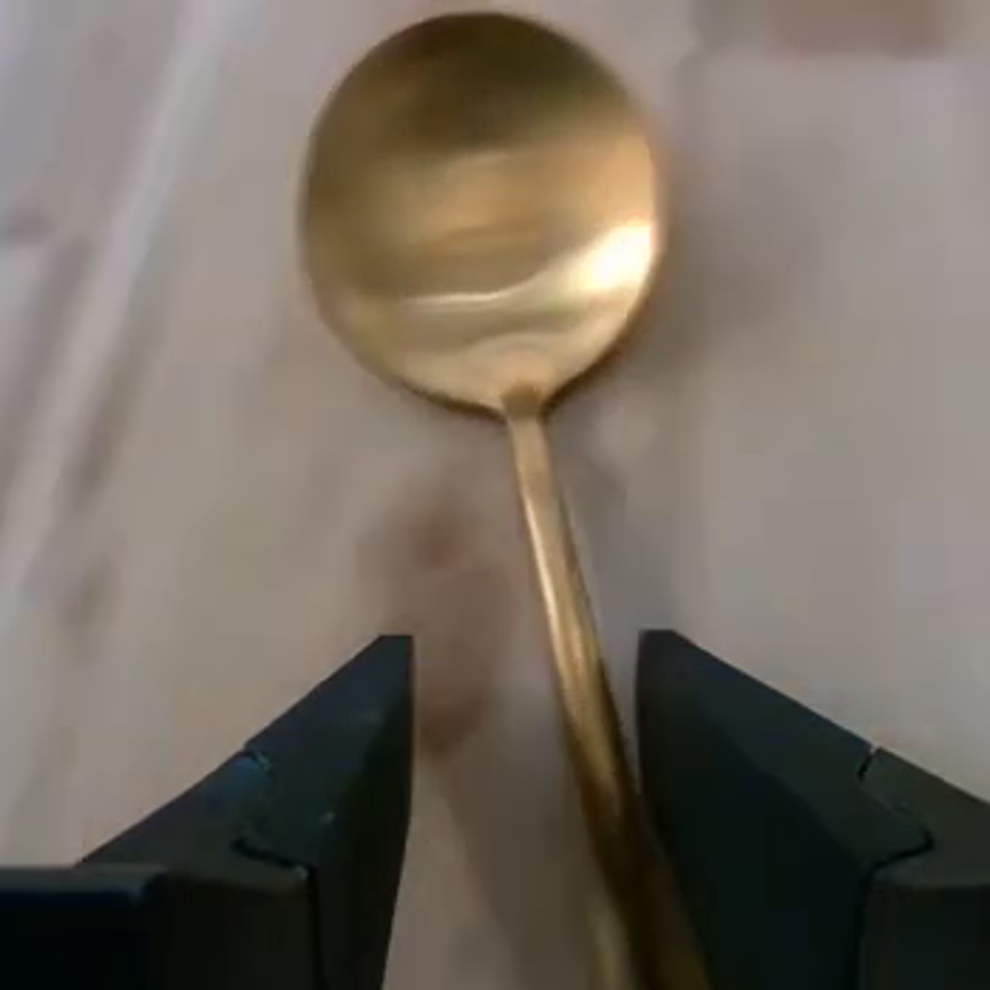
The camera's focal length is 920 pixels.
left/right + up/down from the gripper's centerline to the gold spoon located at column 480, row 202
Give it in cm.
left 0.7, then up 5.3
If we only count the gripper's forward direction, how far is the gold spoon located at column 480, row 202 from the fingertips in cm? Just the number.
1.1
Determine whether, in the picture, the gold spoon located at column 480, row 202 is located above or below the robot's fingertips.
above
